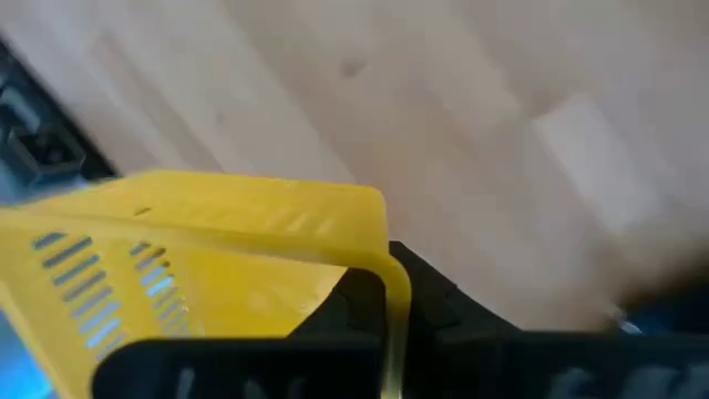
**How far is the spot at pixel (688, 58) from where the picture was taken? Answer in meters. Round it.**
0.24 meters

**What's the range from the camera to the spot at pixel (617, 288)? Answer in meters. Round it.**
0.29 meters

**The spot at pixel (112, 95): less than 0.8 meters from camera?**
Yes

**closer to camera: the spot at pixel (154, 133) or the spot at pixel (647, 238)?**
The spot at pixel (647, 238)

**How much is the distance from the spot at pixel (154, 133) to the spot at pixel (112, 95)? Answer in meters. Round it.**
0.06 meters

